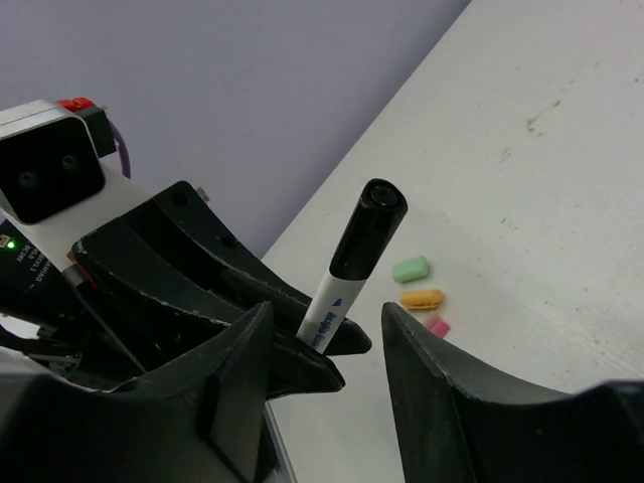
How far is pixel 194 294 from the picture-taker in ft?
0.532

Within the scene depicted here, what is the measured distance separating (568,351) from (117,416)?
337 mm

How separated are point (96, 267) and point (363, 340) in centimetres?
11.2

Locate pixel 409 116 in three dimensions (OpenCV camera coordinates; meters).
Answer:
(0.125, -0.208, 0.625)

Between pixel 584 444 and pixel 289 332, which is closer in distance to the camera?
pixel 584 444

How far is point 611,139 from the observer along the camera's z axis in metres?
0.367

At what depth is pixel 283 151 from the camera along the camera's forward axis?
0.691 meters

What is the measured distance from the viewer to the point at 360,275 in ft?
0.366

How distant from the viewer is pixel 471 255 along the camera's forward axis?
0.410 meters

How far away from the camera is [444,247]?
441 mm

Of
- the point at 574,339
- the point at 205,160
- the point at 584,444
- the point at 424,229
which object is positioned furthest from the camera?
the point at 205,160

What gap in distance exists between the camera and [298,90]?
65.7 centimetres

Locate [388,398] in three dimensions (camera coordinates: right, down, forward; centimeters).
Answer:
(5.8, 15.0, 39.1)

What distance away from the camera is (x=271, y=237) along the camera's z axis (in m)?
0.752

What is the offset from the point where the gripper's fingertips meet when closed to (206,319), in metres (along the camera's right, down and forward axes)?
(-0.047, 0.010, 0.005)

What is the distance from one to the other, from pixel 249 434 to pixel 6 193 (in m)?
0.144

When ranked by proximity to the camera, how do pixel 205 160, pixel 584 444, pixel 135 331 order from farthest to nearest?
1. pixel 205 160
2. pixel 135 331
3. pixel 584 444

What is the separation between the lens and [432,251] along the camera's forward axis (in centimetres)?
45.1

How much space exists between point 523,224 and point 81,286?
0.369 metres

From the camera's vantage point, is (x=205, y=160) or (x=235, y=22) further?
(x=205, y=160)

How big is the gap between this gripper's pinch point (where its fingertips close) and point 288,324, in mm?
24

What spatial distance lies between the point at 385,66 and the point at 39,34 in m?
0.513

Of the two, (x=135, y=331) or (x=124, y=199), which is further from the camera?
(x=124, y=199)

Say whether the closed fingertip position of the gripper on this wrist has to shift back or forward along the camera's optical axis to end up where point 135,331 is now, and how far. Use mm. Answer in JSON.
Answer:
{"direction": "forward", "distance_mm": 28}

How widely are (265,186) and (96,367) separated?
0.477m

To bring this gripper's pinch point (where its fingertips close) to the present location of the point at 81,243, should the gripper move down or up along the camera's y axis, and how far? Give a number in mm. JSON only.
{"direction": "up", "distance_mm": 20}

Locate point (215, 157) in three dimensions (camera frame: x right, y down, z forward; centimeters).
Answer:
(-18.8, -14.9, 65.2)
